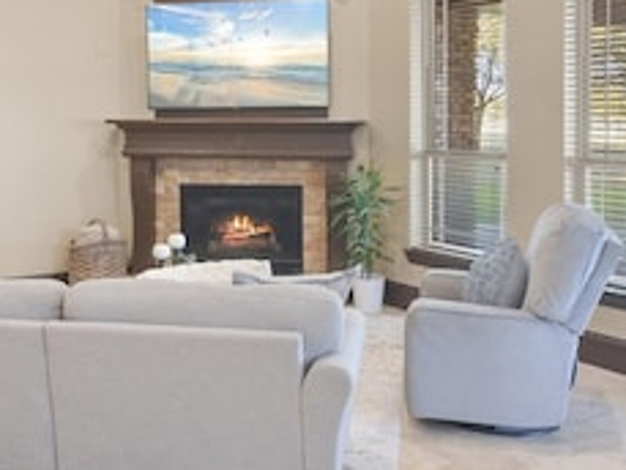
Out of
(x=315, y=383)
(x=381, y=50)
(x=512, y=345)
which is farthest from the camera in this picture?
(x=381, y=50)

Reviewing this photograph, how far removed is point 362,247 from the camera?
6.27m

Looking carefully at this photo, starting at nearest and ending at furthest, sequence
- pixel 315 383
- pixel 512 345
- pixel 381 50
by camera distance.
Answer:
pixel 315 383 < pixel 512 345 < pixel 381 50

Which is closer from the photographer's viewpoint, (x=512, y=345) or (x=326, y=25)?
(x=512, y=345)

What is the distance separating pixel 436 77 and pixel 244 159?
166 centimetres

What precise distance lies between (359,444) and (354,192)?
2.71 metres

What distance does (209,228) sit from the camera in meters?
6.85

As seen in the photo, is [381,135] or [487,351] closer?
[487,351]

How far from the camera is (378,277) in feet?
21.0

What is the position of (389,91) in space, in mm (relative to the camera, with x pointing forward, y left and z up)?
(6260, -579, 1134)

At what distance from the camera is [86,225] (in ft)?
22.8

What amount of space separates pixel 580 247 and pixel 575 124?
1536 mm

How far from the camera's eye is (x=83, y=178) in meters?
6.99

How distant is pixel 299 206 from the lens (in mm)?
6578

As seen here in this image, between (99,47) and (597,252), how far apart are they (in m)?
4.75

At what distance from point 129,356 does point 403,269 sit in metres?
3.65

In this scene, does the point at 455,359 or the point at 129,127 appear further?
the point at 129,127

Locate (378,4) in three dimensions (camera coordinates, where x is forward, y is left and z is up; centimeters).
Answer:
(622, -50, 182)

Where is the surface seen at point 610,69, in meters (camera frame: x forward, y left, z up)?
(4.84, -1.74, 1.00)

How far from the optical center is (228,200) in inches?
267

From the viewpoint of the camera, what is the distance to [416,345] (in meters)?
3.93

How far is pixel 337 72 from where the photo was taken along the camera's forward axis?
642 cm

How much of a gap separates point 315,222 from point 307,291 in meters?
3.49
